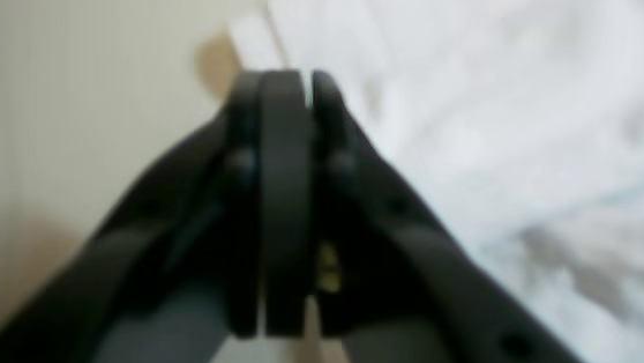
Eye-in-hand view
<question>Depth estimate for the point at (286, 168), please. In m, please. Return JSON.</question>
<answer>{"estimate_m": 0.099}</answer>
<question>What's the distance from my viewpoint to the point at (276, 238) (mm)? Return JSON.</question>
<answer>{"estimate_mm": 99}</answer>
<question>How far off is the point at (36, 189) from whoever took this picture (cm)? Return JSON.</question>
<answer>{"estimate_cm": 24.9}</answer>
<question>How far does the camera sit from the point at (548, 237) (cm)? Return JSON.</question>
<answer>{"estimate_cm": 20.4}</answer>
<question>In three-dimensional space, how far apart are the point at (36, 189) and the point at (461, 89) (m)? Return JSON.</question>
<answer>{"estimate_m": 0.170}</answer>
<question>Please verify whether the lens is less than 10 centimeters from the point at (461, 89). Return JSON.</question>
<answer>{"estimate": false}</answer>
